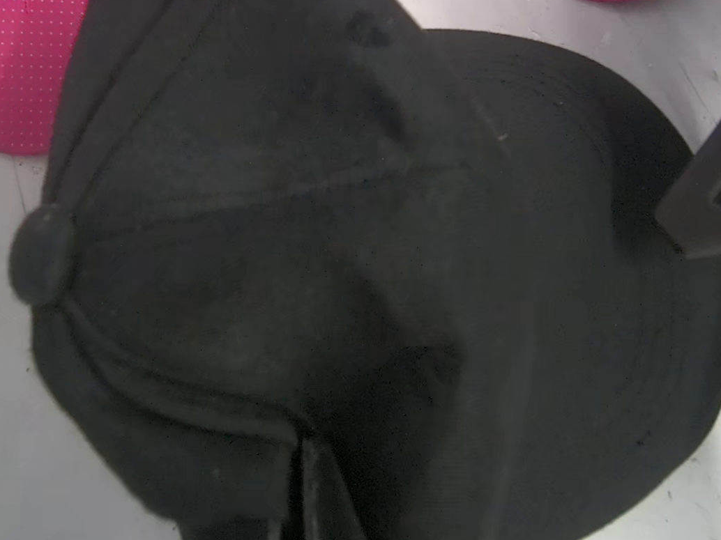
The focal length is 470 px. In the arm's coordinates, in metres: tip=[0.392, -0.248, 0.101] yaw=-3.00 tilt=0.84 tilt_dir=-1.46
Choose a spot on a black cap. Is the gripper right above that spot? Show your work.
Black cap: pixel (270, 129)
Spot straight below the gripper: (300, 466)
Offset right in the picture ≈ -0.006 m
Offset up in the picture ≈ 0.054 m
Picture right, in the arm's axes = (cos(yaw), sin(yaw)) = (cos(-3.00), sin(-3.00)) = (-0.990, -0.141)
Picture up, in the arm's axes = (-sin(yaw), cos(yaw)) = (0.141, -0.990)
Move = offset right × picture right + offset up × picture up = -0.006 × (-0.990, -0.141) + 0.054 × (0.141, -0.990) = (0.014, -0.053) m
New position = tip + move = (0.392, -0.248) + (0.014, -0.053) = (0.406, -0.301) m
Distance to move = √(0.014² + (-0.053)²) = 0.055 m
Lined up (within 0.02 m)? 0.055 ≥ 0.02, so no
